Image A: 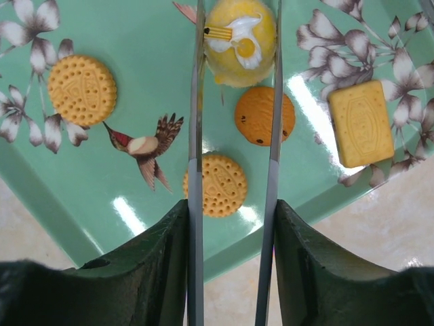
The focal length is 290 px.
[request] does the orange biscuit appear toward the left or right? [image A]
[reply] left
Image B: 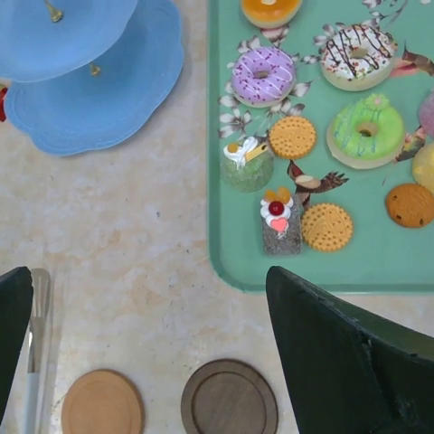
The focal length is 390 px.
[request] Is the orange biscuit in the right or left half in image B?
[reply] right
